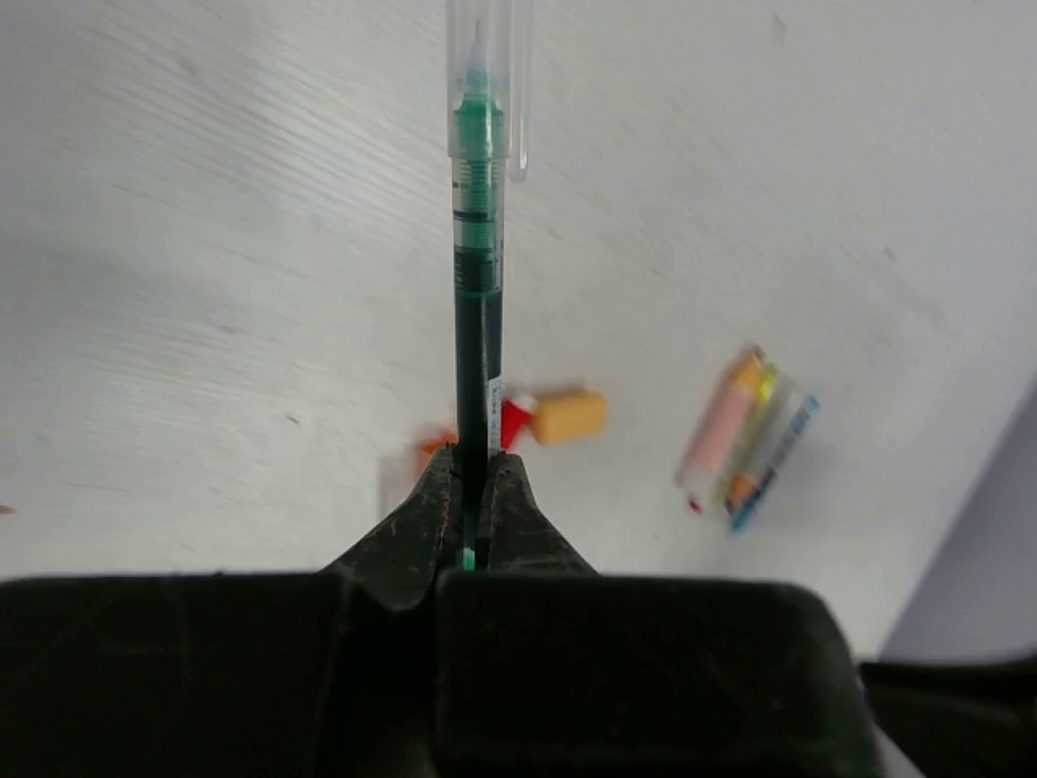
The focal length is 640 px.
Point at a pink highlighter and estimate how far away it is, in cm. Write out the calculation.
Pixel: (707, 453)
Edges: (688, 499), (755, 348)
Size in pixels = √((755 − 688)² + (499 − 348)²) = 165 px
Actual size ≈ 10.8 cm
Distance = focal length × actual size ÷ size in pixels = 640 × 10.8 ÷ 165 = 41.9 cm
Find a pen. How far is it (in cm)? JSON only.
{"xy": [488, 31], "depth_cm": 24.6}
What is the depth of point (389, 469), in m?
0.30
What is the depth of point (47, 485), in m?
0.23
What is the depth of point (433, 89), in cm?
24.4
